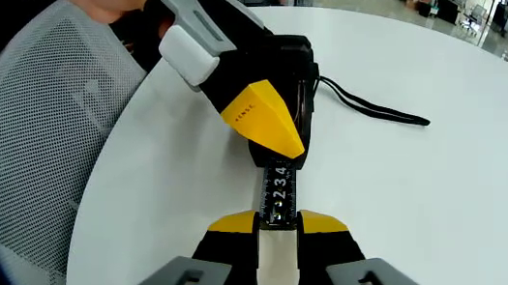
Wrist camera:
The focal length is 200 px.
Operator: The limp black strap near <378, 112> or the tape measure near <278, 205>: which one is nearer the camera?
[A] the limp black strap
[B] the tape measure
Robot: [B] the tape measure
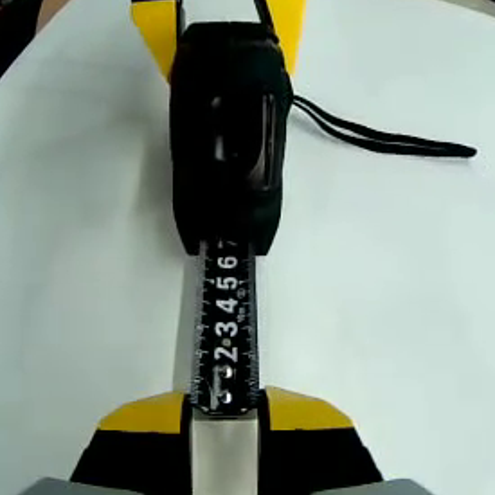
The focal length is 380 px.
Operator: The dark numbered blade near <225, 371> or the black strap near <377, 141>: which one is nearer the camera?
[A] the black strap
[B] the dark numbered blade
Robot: [B] the dark numbered blade
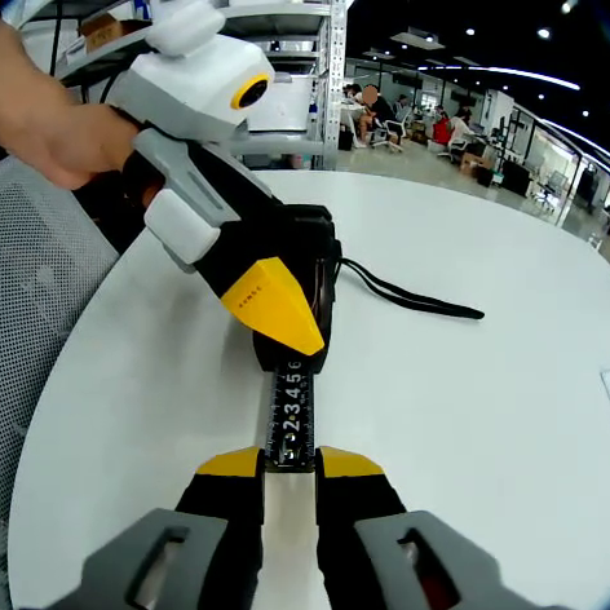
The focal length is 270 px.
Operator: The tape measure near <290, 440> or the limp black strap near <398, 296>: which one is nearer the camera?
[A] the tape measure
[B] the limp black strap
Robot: [A] the tape measure
